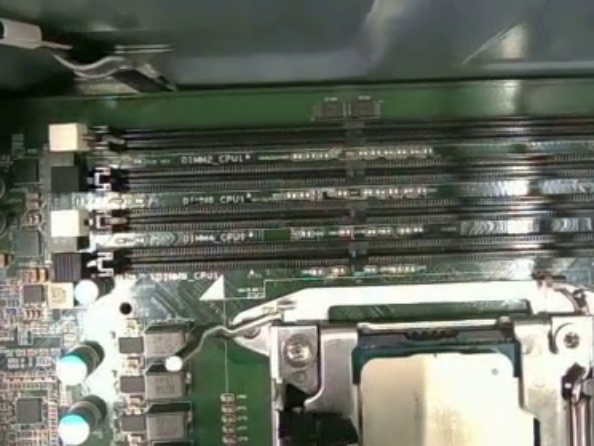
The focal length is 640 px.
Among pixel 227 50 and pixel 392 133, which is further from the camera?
pixel 392 133

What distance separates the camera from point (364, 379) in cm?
16.2

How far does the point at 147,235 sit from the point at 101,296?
0.78 inches

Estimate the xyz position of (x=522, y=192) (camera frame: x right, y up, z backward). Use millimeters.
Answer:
(59, 8, -167)

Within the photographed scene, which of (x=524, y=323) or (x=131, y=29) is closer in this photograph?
(x=131, y=29)

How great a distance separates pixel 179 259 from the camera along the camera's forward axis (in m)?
0.166

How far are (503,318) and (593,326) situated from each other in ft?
0.076

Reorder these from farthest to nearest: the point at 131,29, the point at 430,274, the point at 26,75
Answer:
the point at 430,274
the point at 26,75
the point at 131,29

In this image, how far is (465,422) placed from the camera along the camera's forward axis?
16.3 cm

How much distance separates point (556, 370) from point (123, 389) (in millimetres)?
112

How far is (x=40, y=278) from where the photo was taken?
0.541ft

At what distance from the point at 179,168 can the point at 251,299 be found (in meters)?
0.039

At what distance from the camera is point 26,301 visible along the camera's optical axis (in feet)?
0.541

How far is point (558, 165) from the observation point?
16.7cm

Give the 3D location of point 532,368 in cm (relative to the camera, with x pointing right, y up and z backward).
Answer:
(6.0, -3.7, -16.4)

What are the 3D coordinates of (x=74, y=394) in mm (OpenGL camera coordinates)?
(-59, -45, -167)

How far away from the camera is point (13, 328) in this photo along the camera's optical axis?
166 millimetres

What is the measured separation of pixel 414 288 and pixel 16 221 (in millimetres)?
106

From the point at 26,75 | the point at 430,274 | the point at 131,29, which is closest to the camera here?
the point at 131,29

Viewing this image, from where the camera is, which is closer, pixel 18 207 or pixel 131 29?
pixel 131 29

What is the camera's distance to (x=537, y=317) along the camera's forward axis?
165 millimetres

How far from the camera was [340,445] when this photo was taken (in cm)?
15.0

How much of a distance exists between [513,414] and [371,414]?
1.43 inches
